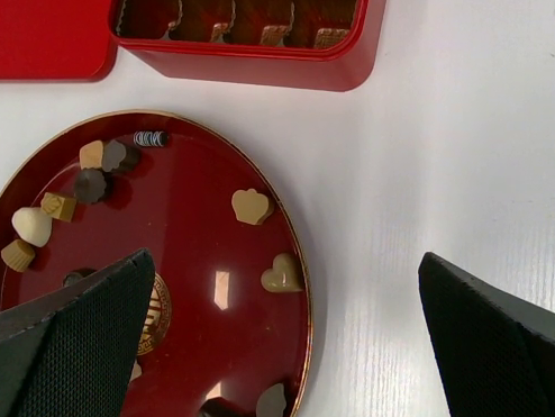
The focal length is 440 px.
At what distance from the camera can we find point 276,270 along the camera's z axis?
29.7 cm

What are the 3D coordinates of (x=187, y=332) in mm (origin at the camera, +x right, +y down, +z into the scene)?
(-66, 91, 325)

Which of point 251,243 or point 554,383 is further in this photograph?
point 251,243

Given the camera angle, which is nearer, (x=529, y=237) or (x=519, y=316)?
(x=519, y=316)

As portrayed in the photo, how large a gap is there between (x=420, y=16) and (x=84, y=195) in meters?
0.281

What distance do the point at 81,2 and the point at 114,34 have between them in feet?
0.421

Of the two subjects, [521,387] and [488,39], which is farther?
[488,39]

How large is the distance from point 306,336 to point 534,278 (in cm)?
14.3

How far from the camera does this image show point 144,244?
0.347 meters

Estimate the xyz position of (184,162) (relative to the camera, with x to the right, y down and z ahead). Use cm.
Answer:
(-7.1, -3.5, 34.2)

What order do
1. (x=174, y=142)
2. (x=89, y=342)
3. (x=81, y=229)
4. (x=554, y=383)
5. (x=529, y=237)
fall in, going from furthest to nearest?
(x=81, y=229) > (x=174, y=142) > (x=529, y=237) > (x=89, y=342) > (x=554, y=383)

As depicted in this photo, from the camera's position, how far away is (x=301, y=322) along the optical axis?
29.5 centimetres

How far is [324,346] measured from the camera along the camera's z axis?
29.3cm

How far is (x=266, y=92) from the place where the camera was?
1.081ft

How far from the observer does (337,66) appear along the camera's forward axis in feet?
0.886

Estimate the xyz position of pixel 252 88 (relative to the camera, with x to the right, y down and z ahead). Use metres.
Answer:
(-0.019, -0.091, 0.334)

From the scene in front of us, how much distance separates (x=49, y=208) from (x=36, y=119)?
0.098 meters

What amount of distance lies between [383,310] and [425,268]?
145 millimetres

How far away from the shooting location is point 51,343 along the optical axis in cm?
8.8

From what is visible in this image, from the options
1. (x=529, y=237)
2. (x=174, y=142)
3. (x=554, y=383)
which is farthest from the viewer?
(x=174, y=142)

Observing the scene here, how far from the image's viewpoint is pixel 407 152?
11.38 inches

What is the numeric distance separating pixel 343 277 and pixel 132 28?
23.4 centimetres

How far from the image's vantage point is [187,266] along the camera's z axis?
33.2cm
